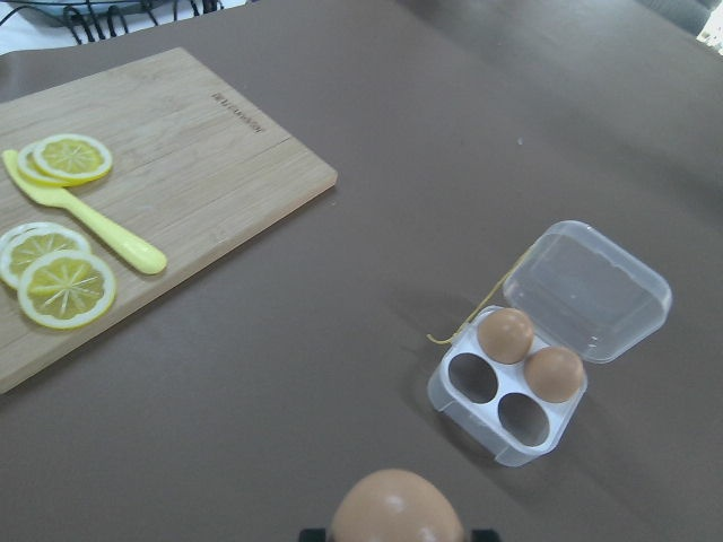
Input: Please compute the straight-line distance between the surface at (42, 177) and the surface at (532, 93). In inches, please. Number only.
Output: 25
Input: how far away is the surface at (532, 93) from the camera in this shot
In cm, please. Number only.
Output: 76
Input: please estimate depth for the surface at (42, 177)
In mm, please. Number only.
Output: 409
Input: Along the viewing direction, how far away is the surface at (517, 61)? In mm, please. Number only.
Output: 809
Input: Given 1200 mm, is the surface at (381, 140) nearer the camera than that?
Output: Yes.
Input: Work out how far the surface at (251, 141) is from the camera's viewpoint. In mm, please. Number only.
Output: 514
